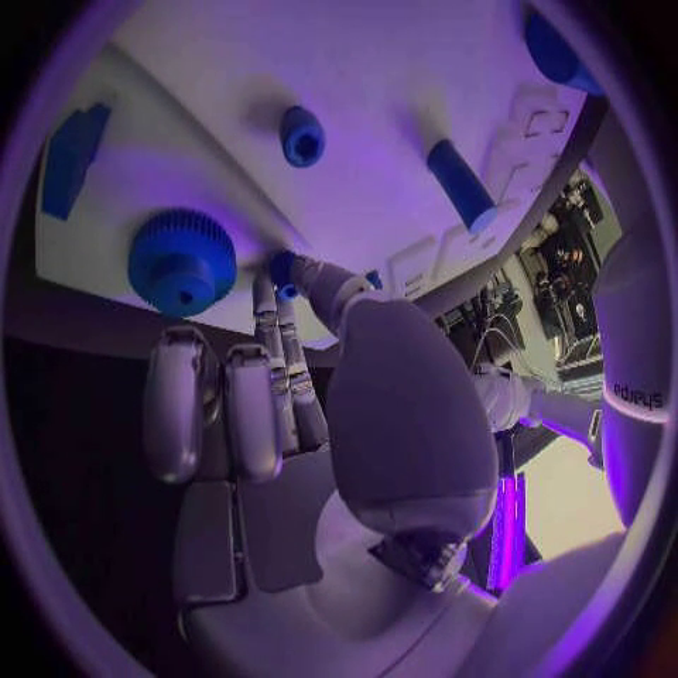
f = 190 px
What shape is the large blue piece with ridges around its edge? Round, like a gear
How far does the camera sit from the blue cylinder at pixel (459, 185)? 6.4 cm
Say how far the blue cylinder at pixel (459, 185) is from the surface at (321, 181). 6.4 cm
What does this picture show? A robotic hand pinches a small blue part near a white board holding several blue pieces, under purple-tinted light.
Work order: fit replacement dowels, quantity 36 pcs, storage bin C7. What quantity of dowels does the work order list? 36 pcs
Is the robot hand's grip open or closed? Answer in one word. Closed
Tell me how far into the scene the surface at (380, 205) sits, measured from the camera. 10.0 cm
